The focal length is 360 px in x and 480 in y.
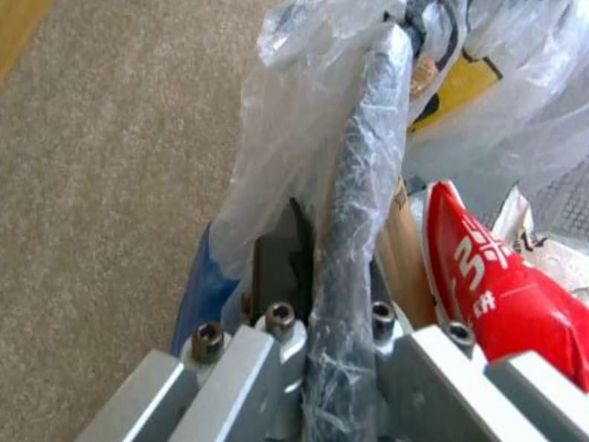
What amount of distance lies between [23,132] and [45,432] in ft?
0.756

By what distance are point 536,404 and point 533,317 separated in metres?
0.039

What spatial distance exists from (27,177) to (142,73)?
15.4 centimetres

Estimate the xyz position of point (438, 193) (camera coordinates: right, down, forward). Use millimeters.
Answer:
(59, -8, 153)

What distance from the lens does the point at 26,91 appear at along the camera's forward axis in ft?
1.243

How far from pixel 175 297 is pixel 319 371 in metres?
0.292

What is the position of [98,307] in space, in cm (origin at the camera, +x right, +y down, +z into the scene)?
(-18.5, 6.1, 33.0)

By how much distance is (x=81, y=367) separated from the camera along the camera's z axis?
0.310 m

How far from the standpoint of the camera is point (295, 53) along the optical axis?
5.27 inches

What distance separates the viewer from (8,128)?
36.1 cm

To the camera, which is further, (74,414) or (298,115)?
(74,414)

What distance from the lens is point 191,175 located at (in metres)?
0.399

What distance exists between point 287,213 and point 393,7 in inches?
2.37

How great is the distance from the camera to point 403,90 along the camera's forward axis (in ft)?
0.346

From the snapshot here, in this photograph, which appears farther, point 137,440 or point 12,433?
point 12,433

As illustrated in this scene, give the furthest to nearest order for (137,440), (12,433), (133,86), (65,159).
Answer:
(133,86), (65,159), (12,433), (137,440)

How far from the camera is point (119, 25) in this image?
44.0 cm

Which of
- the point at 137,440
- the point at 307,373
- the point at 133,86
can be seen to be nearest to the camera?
the point at 137,440

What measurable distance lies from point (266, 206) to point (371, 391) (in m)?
0.070

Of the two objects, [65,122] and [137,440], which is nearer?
[137,440]

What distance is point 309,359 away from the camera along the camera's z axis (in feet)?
0.300

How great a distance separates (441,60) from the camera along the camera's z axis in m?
0.128

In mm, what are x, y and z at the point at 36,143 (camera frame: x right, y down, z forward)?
(-271, -62, 363)
